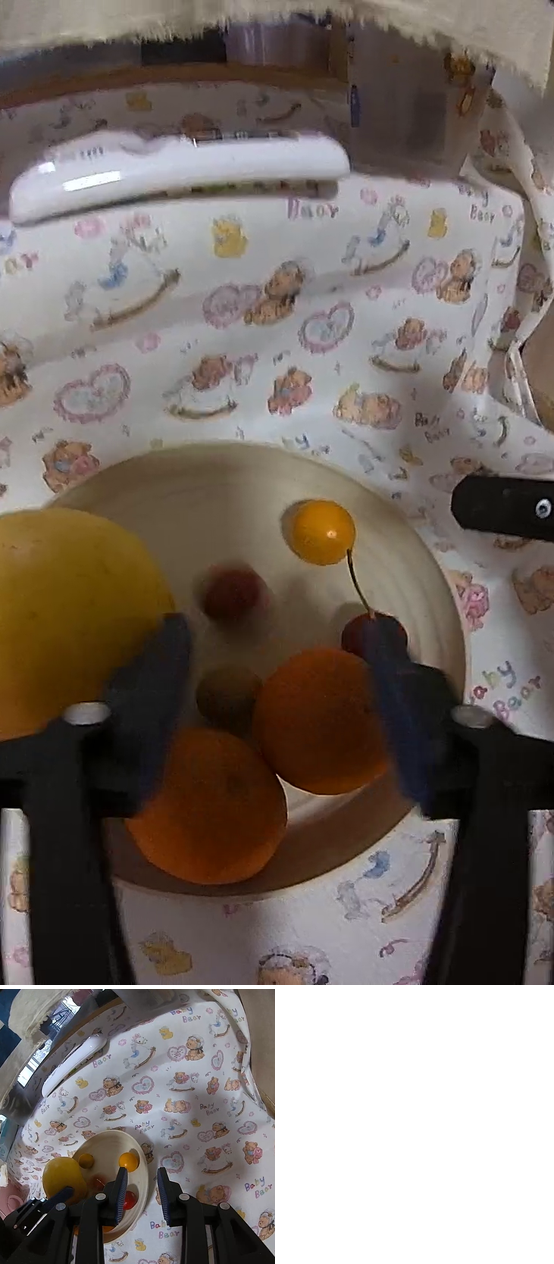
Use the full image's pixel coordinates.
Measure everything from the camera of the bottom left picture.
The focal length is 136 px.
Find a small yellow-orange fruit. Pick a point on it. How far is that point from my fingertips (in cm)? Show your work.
Where the fingertips would meet: pixel (143, 1173), depth ≈ 12.9 cm
Small yellow-orange fruit: pixel (128, 1161), depth ≈ 18.2 cm
Ahead = object depth − fingertip depth = 18.2 − 12.9 = 5.3 cm
Right of the fingertips ≈ -2.0 cm
Down from the fingertips ≈ -0.1 cm
Straight-line distance = √(ahead² + right² + down²) = √(5.3² + (-2.0)² + (-0.1)²) = 5.7 cm
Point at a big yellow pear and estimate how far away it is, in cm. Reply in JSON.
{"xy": [63, 1179], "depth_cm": 16.6}
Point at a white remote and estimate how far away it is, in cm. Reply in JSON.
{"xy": [72, 1064], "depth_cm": 14.0}
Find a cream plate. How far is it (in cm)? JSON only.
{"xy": [107, 1141], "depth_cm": 23.9}
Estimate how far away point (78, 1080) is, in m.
0.163
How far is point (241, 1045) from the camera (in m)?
0.135
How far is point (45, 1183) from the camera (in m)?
0.160
